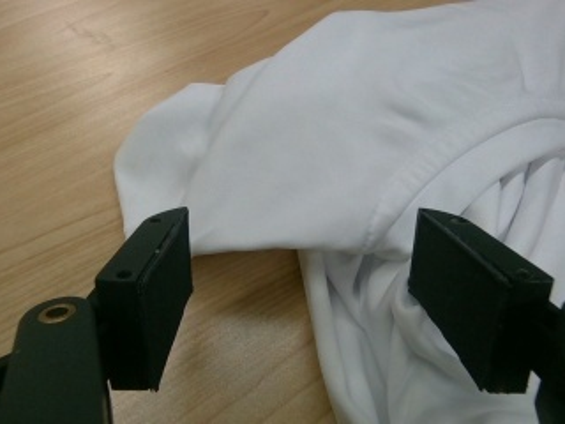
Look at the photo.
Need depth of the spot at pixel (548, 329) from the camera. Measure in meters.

0.067m

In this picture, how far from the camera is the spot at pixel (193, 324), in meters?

0.124m

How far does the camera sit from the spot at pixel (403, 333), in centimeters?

9.6cm

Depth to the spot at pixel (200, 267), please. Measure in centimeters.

13.5cm

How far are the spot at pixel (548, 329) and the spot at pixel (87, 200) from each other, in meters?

0.147m

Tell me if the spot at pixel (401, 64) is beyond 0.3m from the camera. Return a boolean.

False

